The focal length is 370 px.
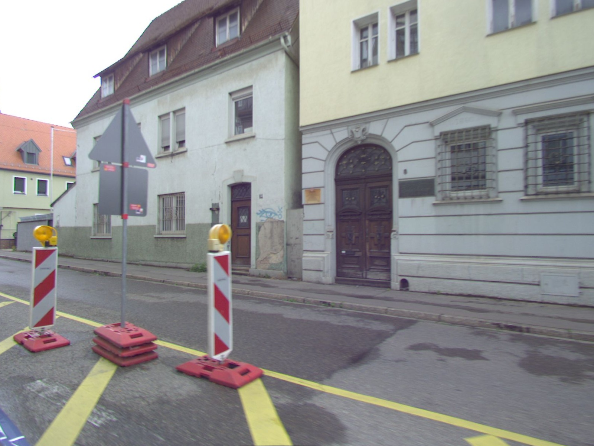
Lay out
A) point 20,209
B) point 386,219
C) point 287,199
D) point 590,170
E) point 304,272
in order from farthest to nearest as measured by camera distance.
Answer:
point 20,209 > point 287,199 > point 304,272 > point 386,219 > point 590,170

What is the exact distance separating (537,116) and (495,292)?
3.64 meters

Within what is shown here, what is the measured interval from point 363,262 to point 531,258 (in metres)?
3.81

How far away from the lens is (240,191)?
13342 mm

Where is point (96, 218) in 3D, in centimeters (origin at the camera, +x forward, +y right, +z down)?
(1805, -1001, -23)

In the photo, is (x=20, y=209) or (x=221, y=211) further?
(x=20, y=209)

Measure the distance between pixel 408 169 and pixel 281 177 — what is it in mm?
3816

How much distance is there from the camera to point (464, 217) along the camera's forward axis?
8451mm

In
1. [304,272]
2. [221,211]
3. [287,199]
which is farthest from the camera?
[221,211]

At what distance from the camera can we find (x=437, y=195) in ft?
28.8

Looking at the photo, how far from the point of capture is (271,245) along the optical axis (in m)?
11.4

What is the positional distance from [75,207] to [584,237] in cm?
2072

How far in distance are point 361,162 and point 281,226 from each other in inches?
117

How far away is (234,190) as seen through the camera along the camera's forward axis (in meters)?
12.9

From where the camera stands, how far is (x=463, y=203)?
8.45m

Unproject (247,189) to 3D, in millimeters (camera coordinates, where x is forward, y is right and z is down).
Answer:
(12273, -1654, -1073)

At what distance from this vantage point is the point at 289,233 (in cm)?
1116

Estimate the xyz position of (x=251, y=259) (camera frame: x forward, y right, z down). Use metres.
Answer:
(12.10, -1.50, 1.16)

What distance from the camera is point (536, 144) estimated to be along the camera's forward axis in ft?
25.6

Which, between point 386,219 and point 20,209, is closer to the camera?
point 386,219

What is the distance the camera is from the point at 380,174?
9840 mm

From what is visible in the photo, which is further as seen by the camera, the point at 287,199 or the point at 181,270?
the point at 181,270

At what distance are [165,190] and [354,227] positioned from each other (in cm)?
818
